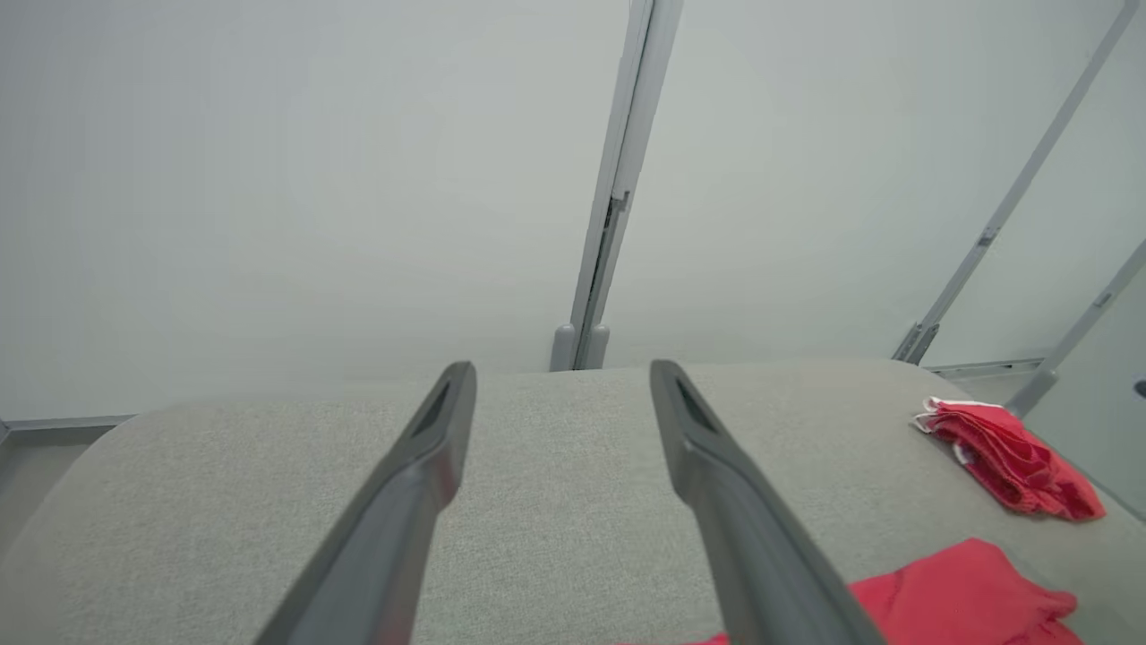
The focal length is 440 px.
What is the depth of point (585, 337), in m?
0.89
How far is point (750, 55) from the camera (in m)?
0.67
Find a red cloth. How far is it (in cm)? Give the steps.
Location: (1036, 485)
Edge pixels: (988, 489), (1034, 436)
Apparent size = sqrt((1034 - 988)^2 + (489 - 436)^2) = 70 px
Actual size ≈ 7.2 cm
Depth = focal length * actual size / apparent size = 440 * 7.2 / 70 = 45.3 cm
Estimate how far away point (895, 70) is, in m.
0.75
